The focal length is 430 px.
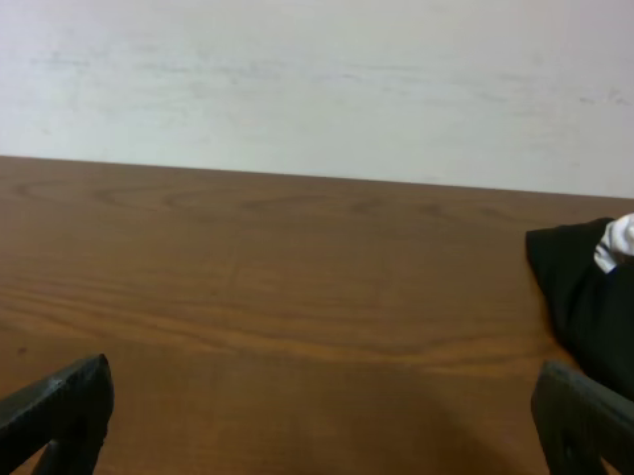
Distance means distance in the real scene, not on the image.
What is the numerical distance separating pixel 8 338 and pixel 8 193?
0.966ft

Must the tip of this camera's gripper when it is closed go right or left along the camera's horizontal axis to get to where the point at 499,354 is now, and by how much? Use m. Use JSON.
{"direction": "right", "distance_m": 0.142}

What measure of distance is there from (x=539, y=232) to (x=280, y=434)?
0.366m

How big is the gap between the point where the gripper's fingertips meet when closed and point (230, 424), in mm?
206

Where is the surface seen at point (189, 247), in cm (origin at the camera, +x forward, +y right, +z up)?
(45.0, -13.3, -1.0)

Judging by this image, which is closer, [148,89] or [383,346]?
[383,346]

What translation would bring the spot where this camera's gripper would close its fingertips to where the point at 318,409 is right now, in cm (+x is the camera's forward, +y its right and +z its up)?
(19.0, 0.0, -8.0)

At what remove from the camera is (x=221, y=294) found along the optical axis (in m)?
0.385

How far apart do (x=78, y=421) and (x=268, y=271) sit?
1.092 feet

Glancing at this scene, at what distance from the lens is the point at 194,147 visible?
2.024 feet

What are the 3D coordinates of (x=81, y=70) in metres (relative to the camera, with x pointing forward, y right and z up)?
(0.581, -0.320, 0.227)

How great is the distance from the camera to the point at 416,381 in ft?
1.007

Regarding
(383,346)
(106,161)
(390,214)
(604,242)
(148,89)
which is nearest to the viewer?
(383,346)

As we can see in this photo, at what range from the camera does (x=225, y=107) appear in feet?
1.914

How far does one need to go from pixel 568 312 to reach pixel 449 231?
165 mm

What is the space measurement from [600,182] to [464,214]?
21.4 centimetres

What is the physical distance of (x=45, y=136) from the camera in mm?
635

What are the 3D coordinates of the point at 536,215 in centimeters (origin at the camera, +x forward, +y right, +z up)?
(53.6, 27.8, 2.7)

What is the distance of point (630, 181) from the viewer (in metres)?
0.570

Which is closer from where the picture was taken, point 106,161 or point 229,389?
point 229,389

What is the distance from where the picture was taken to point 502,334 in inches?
13.83

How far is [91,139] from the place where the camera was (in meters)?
0.629

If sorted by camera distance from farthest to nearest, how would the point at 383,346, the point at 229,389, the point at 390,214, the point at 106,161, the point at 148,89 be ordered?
the point at 106,161 → the point at 148,89 → the point at 390,214 → the point at 383,346 → the point at 229,389

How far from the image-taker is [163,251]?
44.2cm

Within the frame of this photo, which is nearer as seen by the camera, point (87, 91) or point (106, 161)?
point (87, 91)

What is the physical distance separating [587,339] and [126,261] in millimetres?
411

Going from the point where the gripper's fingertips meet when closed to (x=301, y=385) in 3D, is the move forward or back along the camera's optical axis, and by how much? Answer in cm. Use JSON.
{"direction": "forward", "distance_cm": 20.6}
